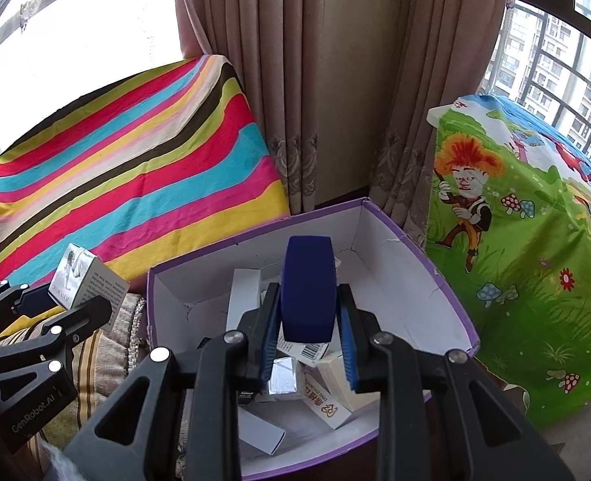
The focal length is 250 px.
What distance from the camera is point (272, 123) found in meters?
0.655

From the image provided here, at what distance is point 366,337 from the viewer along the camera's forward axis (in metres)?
0.078

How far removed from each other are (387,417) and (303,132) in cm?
75.3

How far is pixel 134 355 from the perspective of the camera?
0.178 m

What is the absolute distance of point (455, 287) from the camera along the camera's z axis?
44.4cm

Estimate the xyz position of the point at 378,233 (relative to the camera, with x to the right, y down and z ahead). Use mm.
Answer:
(111, -9, 323)

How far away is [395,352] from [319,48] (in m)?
0.658

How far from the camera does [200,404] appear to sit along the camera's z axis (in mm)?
49

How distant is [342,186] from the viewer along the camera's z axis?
3.316 ft

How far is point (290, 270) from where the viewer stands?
0.107 m

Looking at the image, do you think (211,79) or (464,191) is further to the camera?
(211,79)

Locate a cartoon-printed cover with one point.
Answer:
(530, 236)

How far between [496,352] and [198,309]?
62.7cm

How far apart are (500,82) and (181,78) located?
1222 mm

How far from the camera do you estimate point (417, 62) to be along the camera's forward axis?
1.760 ft

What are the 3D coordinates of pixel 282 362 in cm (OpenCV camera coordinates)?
(-1.5, 13.4, 25.1)

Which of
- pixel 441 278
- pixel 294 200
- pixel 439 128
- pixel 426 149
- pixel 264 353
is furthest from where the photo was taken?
pixel 294 200

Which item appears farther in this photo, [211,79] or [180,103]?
[180,103]
